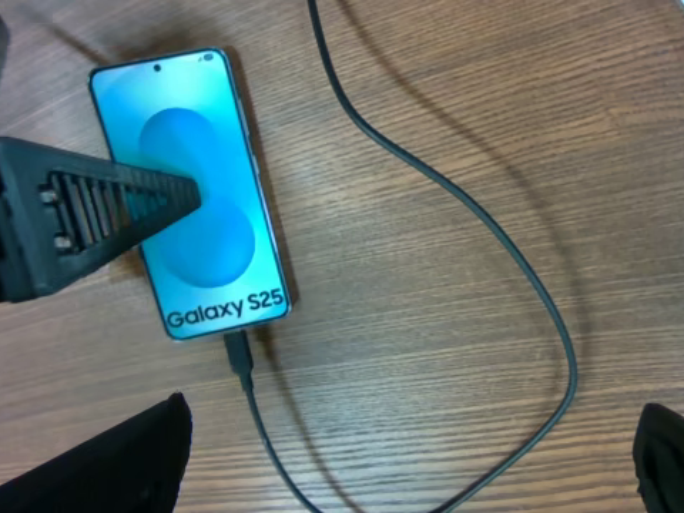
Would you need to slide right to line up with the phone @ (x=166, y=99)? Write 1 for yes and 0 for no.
0
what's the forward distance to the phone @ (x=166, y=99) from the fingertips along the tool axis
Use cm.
18.4 cm forward.
